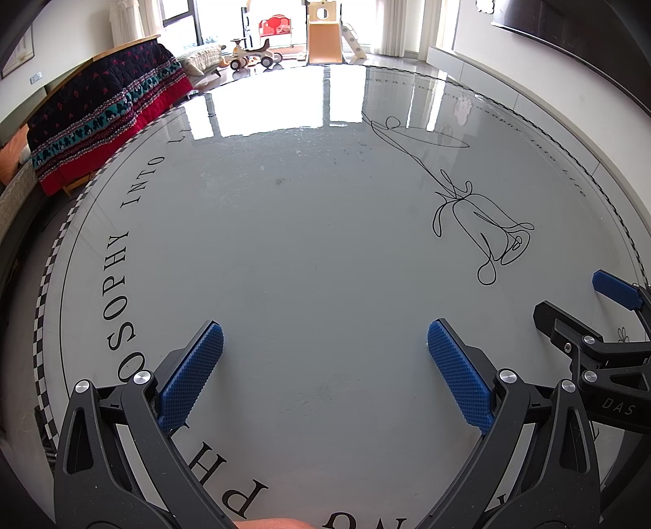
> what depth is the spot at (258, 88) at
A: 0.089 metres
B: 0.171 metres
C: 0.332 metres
C
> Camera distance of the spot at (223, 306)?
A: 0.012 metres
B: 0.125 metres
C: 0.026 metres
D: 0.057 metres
B
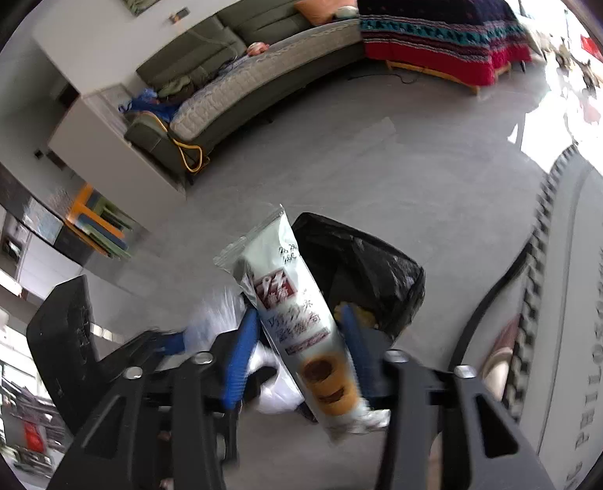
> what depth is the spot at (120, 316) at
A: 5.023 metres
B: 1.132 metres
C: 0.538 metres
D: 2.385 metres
B
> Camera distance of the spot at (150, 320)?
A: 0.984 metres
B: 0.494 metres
A
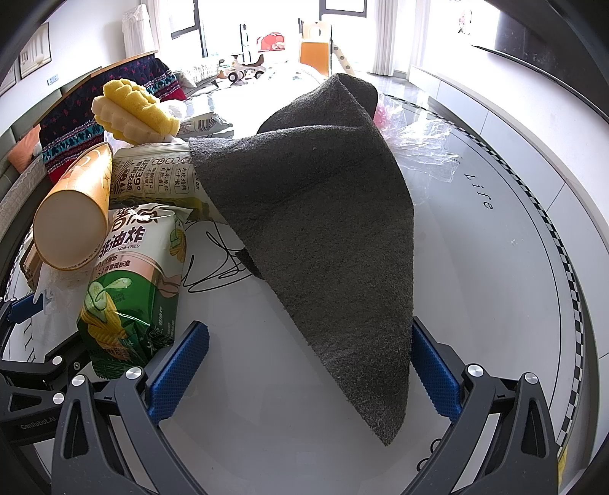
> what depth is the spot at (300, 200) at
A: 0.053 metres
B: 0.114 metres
B
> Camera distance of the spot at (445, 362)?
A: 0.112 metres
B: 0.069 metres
B
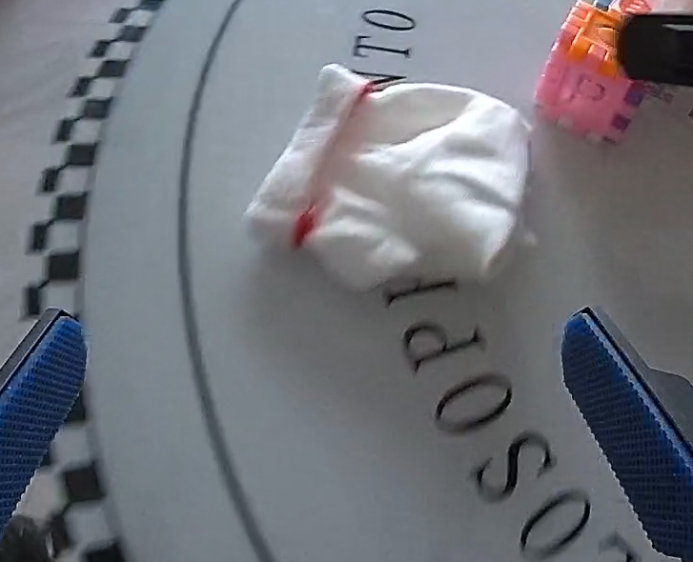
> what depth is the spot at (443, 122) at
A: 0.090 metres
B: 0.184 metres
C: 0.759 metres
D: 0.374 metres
B
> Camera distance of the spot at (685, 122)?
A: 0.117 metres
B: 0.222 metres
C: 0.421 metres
B
